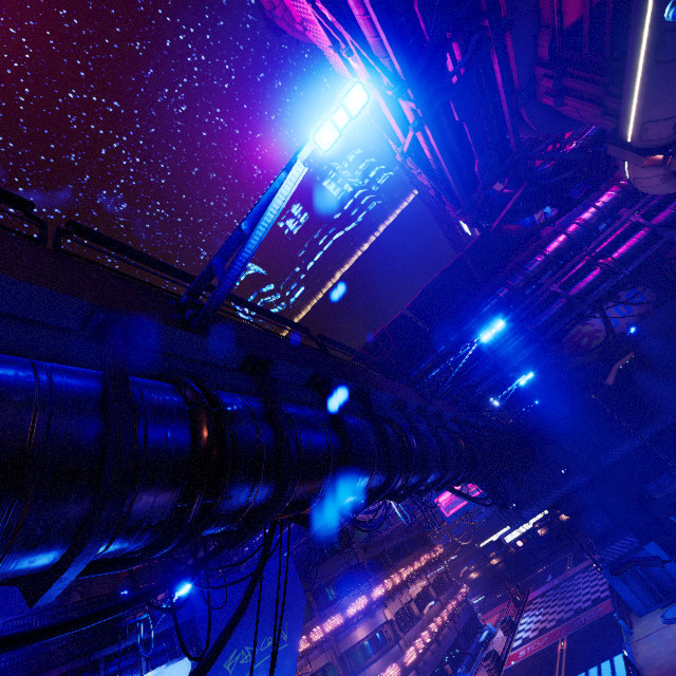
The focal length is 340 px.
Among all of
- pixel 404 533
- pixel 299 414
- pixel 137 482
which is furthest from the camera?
pixel 404 533

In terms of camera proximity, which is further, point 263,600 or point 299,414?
point 263,600

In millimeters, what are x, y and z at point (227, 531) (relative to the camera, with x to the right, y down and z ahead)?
(-1425, 2502, 4363)

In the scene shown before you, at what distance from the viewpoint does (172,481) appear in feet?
10.3

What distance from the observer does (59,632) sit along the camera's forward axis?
9.66ft

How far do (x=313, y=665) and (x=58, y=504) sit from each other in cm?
3657

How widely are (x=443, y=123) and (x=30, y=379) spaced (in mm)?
10672

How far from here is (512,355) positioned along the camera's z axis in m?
19.5

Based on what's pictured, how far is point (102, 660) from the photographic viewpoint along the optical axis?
12.9 m

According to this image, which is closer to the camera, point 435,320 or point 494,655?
point 435,320

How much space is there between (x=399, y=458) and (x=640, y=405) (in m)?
28.4

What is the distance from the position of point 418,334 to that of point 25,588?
2064 cm

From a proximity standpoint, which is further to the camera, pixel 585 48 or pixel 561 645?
pixel 561 645

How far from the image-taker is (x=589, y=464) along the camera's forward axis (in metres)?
25.4

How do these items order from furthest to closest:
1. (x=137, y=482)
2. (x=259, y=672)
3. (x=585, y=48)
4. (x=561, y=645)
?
(x=561, y=645) → (x=259, y=672) → (x=585, y=48) → (x=137, y=482)

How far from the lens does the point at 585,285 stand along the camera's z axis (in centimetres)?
1830

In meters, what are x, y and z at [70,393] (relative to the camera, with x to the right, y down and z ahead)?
(-2.17, 0.45, 2.74)

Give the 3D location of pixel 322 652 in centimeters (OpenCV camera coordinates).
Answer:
(-128, 2618, 2816)

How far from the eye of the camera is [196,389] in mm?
3768

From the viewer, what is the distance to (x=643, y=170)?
8.07 m

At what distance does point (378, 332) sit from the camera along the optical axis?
19.2 m

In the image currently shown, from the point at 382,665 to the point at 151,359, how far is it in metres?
34.0

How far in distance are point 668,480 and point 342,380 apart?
2858 cm
